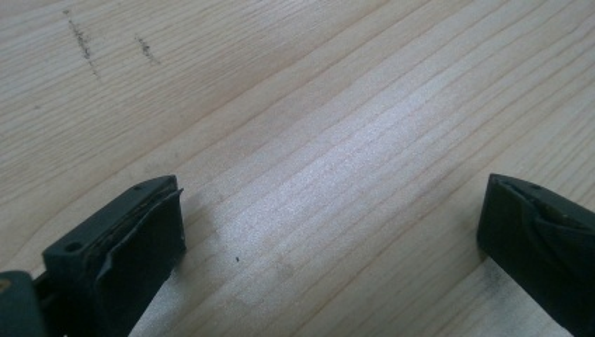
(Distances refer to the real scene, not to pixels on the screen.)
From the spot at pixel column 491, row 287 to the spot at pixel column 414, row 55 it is 3.4 inches.
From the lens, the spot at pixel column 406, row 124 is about 4.4 inches away.
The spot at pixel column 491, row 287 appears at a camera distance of 3.6 inches.
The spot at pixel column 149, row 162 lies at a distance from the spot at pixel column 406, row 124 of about 3.6 inches.
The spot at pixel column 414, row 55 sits 4.7 inches from the camera.
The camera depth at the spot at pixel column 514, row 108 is 4.4 inches.
